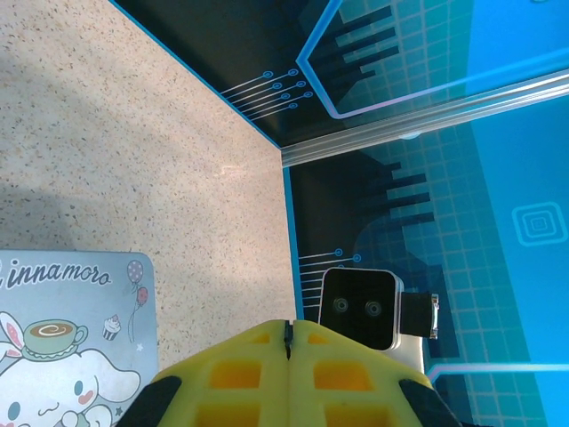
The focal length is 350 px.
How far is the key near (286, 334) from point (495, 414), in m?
I'd say 0.721 metres.

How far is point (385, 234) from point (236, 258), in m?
I'd say 0.356 metres.

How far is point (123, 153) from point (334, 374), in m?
I'd say 0.367 metres.

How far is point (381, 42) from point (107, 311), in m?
I'd say 0.530 metres.

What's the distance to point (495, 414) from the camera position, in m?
It's roughly 0.604 metres from the lens.

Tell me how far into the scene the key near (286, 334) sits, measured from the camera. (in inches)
Roughly 3.2 inches.

